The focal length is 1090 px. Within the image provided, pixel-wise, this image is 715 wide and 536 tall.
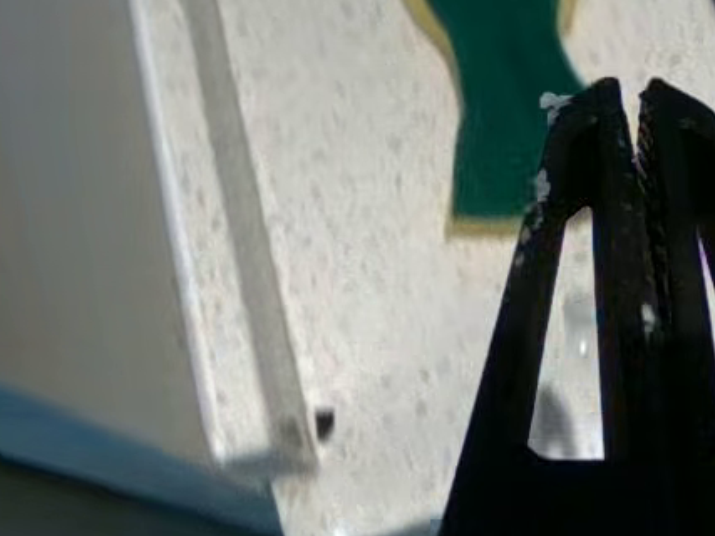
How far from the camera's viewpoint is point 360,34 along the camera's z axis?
1.169 ft

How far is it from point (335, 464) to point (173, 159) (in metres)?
0.095

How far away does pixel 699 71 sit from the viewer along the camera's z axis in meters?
0.327

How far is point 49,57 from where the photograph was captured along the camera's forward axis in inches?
9.84

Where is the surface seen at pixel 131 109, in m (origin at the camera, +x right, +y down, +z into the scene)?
(-0.058, -0.043, 0.298)

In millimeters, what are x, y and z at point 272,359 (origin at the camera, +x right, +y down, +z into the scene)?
(-21, 23, 300)

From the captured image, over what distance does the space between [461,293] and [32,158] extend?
13.6 centimetres

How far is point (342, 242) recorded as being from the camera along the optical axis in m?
0.334

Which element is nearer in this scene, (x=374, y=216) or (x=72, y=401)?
(x=72, y=401)

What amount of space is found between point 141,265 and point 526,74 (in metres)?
0.137

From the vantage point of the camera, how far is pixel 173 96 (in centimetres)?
31.3

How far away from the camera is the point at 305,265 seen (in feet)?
1.097

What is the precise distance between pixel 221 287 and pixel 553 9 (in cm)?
14.2

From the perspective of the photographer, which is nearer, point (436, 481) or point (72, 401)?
point (72, 401)

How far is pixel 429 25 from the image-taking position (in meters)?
0.353

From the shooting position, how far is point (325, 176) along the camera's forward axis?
13.48 inches
